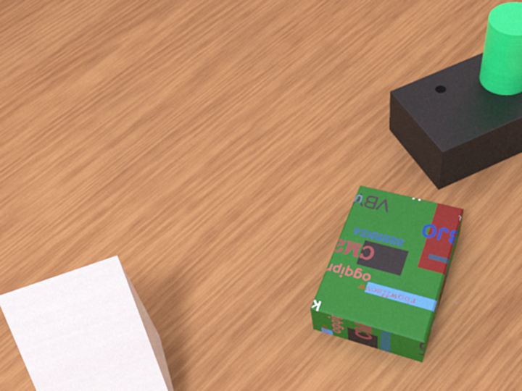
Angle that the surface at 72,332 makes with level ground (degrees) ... 52 deg
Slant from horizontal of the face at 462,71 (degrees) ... 0 deg
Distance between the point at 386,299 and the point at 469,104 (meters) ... 0.114 metres
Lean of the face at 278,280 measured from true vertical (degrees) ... 90 deg
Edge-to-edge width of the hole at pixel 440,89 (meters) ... 0.005 metres
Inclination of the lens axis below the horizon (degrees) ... 51 deg
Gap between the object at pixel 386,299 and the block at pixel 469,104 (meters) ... 0.023 metres
